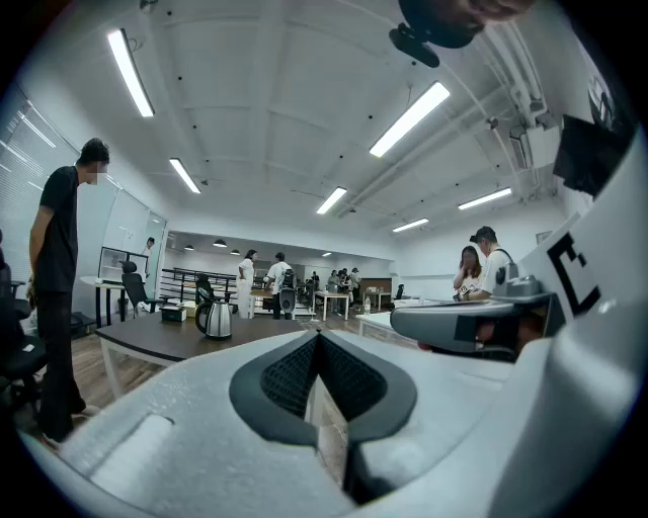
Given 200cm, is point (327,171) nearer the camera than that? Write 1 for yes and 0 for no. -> 0
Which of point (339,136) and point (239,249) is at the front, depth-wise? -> Point (339,136) is nearer the lens.
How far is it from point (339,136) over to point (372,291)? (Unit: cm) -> Looks like 567cm.
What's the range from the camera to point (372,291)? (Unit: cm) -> Looks like 624cm.
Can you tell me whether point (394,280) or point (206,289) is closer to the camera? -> Looks like point (206,289).
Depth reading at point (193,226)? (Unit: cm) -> The depth is 369cm.
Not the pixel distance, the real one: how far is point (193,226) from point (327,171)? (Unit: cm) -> 406cm
